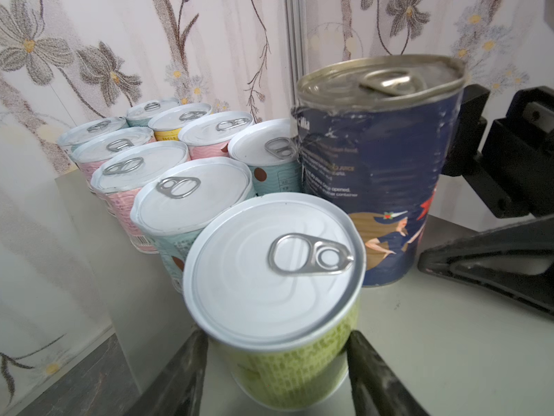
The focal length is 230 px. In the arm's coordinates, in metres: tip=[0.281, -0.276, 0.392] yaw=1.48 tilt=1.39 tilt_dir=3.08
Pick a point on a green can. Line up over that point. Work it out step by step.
Green can: at (278, 288)
Going straight down, the gripper lands at: (274, 339)
Error right in the image ≈ 0.005 m
Error up in the image ≈ 0.005 m
Image right, in the arm's axes = (cos(yaw), sin(yaw)) = (cos(1.48), sin(1.48)) = (0.091, 0.996)
Image up, in the arm's axes = (-sin(yaw), cos(yaw)) = (-0.996, 0.091)
Move = error right * image right + error up * image up = 0.005 * (0.091, 0.996) + 0.005 * (-0.996, 0.091) = (-0.005, 0.005) m
New position = tip + move = (0.281, -0.276) + (-0.005, 0.005) = (0.276, -0.271) m
Length of the move = sqrt((-0.005)^2 + 0.005^2) = 0.007 m
Lined up already (within 0.02 m)? 0.007 < 0.02, so yes
